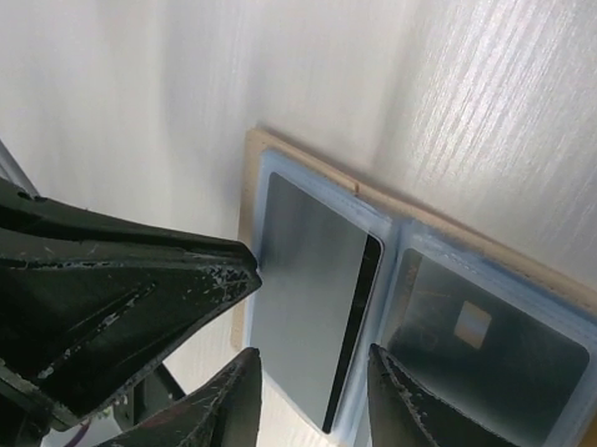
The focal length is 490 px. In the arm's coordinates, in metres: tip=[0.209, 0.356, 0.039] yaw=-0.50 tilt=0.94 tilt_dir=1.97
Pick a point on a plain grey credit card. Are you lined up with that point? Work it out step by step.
Plain grey credit card: pixel (309, 289)
Spot straight below the gripper: (359, 339)
Gap right in the image: about -0.025 m
Gap up in the image: about 0.011 m
Image right, in the arm's axes = (cos(yaw), sin(yaw)) = (cos(-0.50), sin(-0.50)) = (0.878, -0.479)
Image up, in the arm's axes = (-sin(yaw), cos(yaw)) = (0.479, 0.878)
Move = gap right * image right + gap up * image up = -0.025 * (0.878, -0.479) + 0.011 * (0.479, 0.878) = (-0.017, 0.022) m
Goal = tip + move = (0.209, 0.356) + (-0.017, 0.022) = (0.192, 0.378) m
Length of the move = sqrt((-0.017)^2 + 0.022^2) = 0.028 m
Lined up (within 0.02 m)? 0.028 >= 0.02, so no
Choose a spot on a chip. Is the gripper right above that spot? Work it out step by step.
Chip: pixel (472, 322)
Spot straight below the gripper: (359, 339)
Gap right in the image: about 0.041 m
Gap up in the image: about 0.019 m
Image right, in the arm's axes = (cos(yaw), sin(yaw)) = (cos(-0.50), sin(-0.50)) = (0.878, -0.479)
Image up, in the arm's axes = (-sin(yaw), cos(yaw)) = (0.479, 0.878)
Move = gap right * image right + gap up * image up = 0.041 * (0.878, -0.479) + 0.019 * (0.479, 0.878) = (0.045, -0.003) m
Goal = tip + move = (0.209, 0.356) + (0.045, -0.003) = (0.254, 0.353) m
Length of the move = sqrt(0.045^2 + (-0.003)^2) = 0.045 m
Lined up (within 0.02 m)? 0.045 >= 0.02, so no
